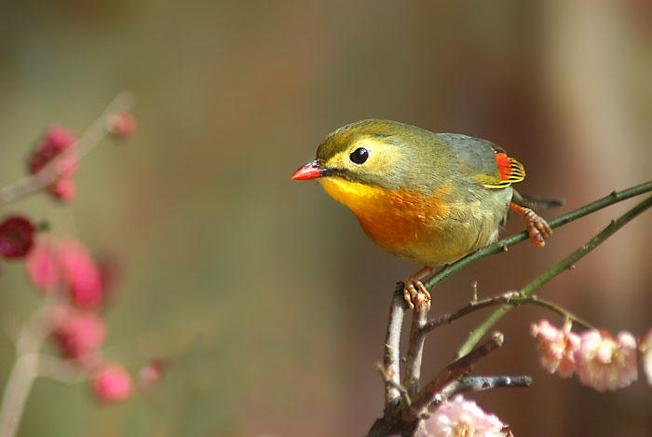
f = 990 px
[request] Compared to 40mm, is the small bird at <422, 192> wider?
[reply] yes
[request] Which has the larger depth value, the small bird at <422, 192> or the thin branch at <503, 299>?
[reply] small bird
